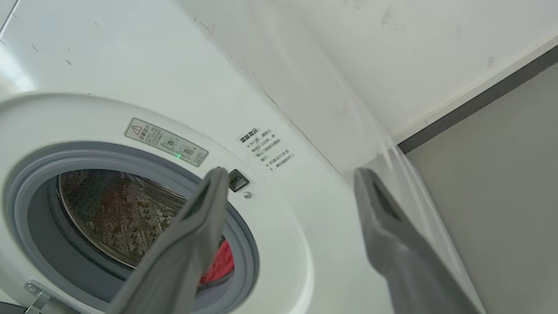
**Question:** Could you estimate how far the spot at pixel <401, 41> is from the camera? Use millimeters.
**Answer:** 808

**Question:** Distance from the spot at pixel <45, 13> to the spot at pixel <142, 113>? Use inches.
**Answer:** 4

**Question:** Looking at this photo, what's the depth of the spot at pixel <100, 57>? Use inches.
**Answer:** 11

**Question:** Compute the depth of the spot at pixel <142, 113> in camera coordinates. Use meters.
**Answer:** 0.31

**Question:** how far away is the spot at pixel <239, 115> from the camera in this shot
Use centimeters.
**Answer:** 28

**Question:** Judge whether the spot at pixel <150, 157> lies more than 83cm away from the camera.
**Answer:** Nope.

